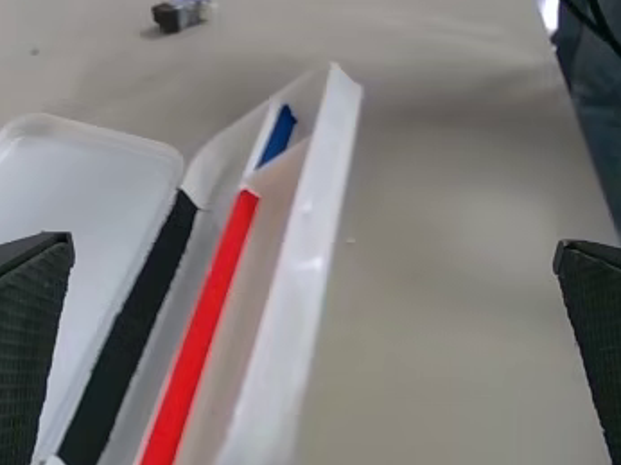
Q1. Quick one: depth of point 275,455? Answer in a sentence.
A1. Along the camera's viewing axis, point 275,455 is 14.1cm out.

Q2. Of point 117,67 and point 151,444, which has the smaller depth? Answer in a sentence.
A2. Comparing point 117,67 and point 151,444, the smaller distance from the camera belongs to point 151,444.

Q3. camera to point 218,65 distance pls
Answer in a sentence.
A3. Seen from the camera, point 218,65 lies at a depth of 39.9cm.

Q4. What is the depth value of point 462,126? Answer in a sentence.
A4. From the look of it, point 462,126 is 36.8cm from the camera.

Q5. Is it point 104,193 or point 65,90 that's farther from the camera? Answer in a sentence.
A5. For point 104,193 versus point 65,90, the deeper object is point 65,90.

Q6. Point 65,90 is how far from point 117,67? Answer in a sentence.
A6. The estimated distance from point 65,90 to point 117,67 is 3.7cm.

